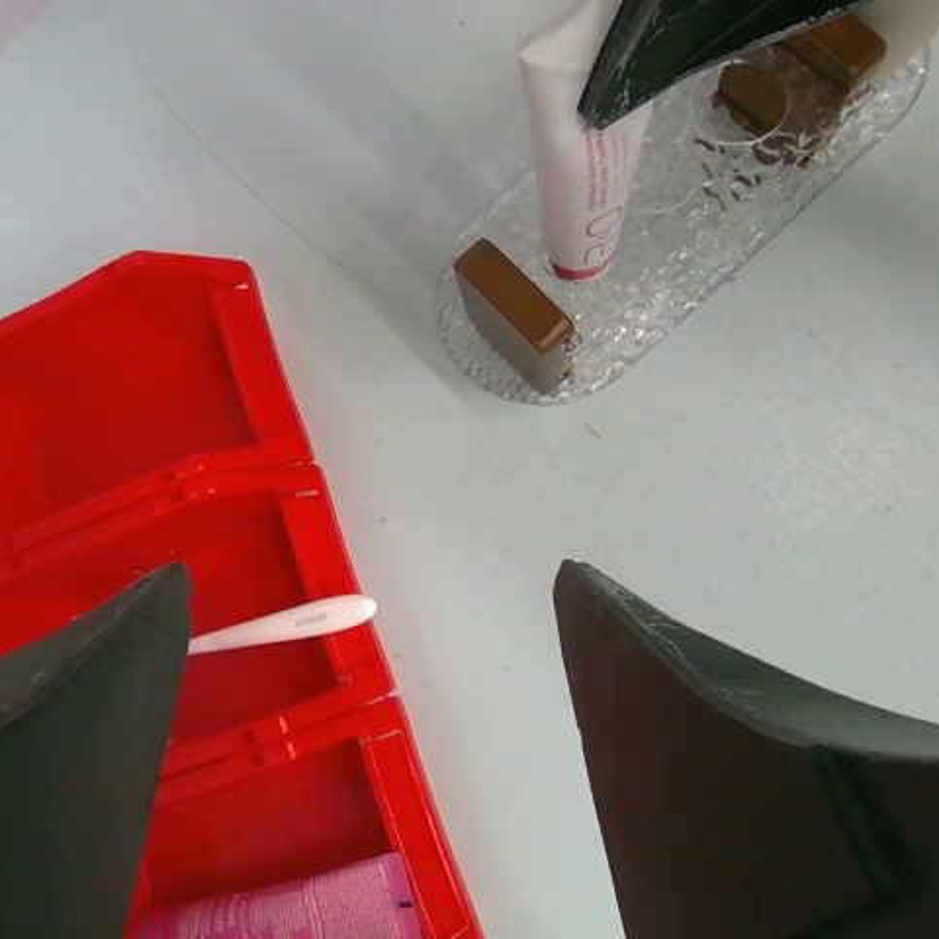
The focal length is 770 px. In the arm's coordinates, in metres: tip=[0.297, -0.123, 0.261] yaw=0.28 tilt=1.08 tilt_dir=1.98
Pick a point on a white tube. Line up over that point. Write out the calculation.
White tube: at (583, 165)
Where the gripper would land: (492, 597)
Error right in the picture: about 0.050 m
Error up in the picture: about 0.133 m
Picture right, in the arm's axes = (cos(yaw), sin(yaw)) = (cos(0.28), sin(0.28)) = (0.961, 0.276)
Picture up, in the arm's axes = (-sin(yaw), cos(yaw)) = (-0.276, 0.961)
Move = error right * picture right + error up * picture up = 0.050 * (0.961, 0.276) + 0.133 * (-0.276, 0.961) = (0.011, 0.142) m
Target = tip + move = (0.297, -0.123) + (0.011, 0.142) = (0.308, 0.019) m
Distance to move = sqrt(0.011^2 + 0.142^2) = 0.142 m
Lined up before moving (within 0.02 m)? 0.142 >= 0.02, so no
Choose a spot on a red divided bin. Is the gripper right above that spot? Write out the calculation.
Red divided bin: at (114, 431)
Where the gripper would land: (492, 597)
Error right in the picture: about -0.215 m
Error up in the picture: about 0.098 m
Picture right, in the arm's axes = (cos(yaw), sin(yaw)) = (cos(0.28), sin(0.28)) = (0.961, 0.276)
Picture up, in the arm's axes = (-sin(yaw), cos(yaw)) = (-0.276, 0.961)
Move = error right * picture right + error up * picture up = -0.215 * (0.961, 0.276) + 0.098 * (-0.276, 0.961) = (-0.234, 0.035) m
Target = tip + move = (0.297, -0.123) + (-0.234, 0.035) = (0.063, -0.088) m
Distance to move = sqrt((-0.234)^2 + 0.035^2) = 0.237 m
Lined up (within 0.02 m)? 0.237 >= 0.02, so no
